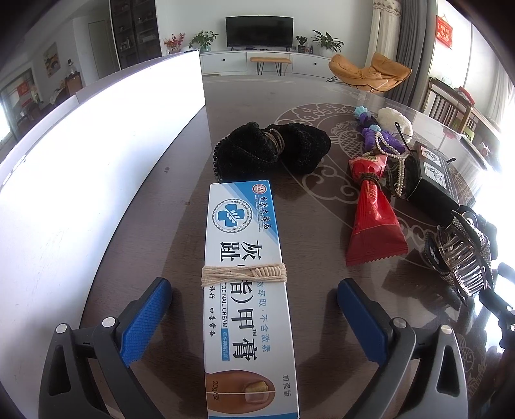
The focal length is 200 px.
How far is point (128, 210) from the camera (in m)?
0.140
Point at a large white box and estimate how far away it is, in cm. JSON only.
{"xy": [249, 363], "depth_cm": 6.4}
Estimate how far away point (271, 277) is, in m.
0.083
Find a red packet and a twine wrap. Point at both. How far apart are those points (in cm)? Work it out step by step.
Red packet: at (378, 238), depth: about 9.4 cm
Twine wrap: at (267, 272), depth: about 8.5 cm
Offset across the image: about 6.5 cm
Depth offset = 9.4 - 8.5 = 0.9 cm
Distance = sqrt(offset across the image^2 + depth offset^2) = sqrt(6.5^2 + 0.9^2) = 6.6 cm
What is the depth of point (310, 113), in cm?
24.0
